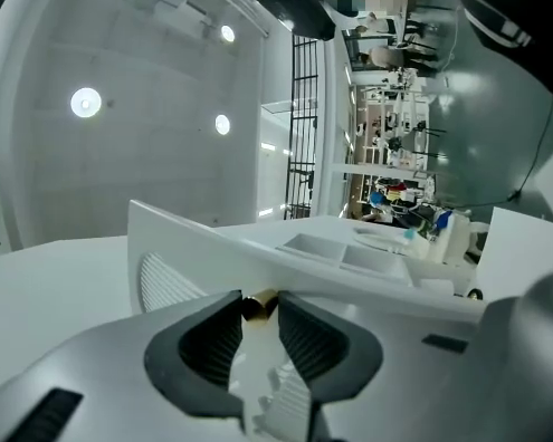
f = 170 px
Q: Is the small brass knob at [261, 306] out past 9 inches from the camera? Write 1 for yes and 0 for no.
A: 0
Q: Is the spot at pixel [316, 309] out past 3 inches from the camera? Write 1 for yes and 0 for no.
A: 1
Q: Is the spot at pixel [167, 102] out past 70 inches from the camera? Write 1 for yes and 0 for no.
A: 1
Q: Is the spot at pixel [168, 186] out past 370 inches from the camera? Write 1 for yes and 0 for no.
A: 0
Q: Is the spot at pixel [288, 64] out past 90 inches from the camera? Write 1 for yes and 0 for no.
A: 1
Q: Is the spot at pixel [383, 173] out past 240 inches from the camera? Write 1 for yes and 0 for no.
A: 0
